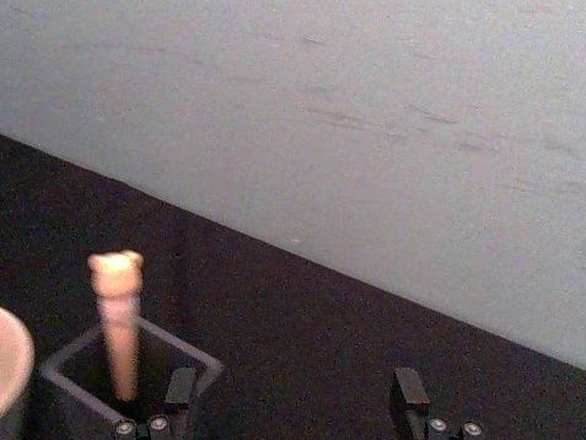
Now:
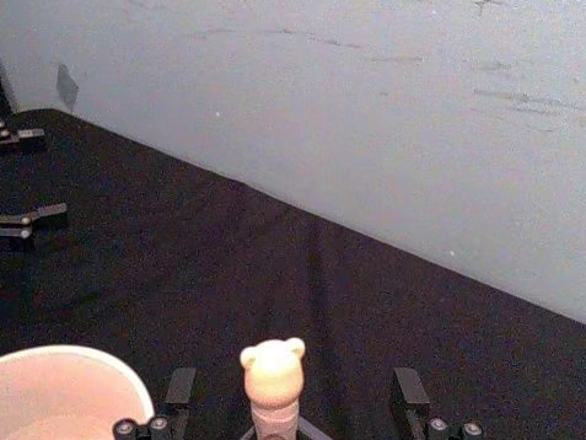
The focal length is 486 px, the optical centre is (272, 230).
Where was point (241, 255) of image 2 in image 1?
[115, 241]
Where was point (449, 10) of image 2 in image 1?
[285, 44]
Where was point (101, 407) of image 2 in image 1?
out of view
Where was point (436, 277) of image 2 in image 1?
[281, 259]
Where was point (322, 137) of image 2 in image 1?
[191, 141]
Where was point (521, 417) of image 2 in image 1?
[332, 356]
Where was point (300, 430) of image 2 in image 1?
[138, 326]
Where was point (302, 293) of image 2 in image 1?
[168, 271]
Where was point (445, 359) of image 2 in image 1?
[280, 318]
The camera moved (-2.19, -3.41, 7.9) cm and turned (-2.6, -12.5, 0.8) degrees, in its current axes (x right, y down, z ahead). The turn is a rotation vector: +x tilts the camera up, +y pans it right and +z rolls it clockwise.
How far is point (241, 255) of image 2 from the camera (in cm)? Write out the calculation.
Match in image 1: (115, 241)
Lens distortion: small
With the camera's turn undone = (115, 241) rotated by (2.6, 12.5, -0.8) degrees = (226, 220)
Disparity in y = 220 - 255 = -35 px
Pixels from centre = 220 - 230 = -10 px
Depth = (focal length · move down - pixels from centre · move ahead) / disparity = (486 · (-3.41) - (-10) · 7.9) / (-35) = (-1657.26 - (-79)) / (-35) = -1578.26 / (-35) = 45.1 cm
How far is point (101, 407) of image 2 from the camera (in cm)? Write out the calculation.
Match in image 1: out of view, so can't triangulate
Depth ≈ 27.8 cm
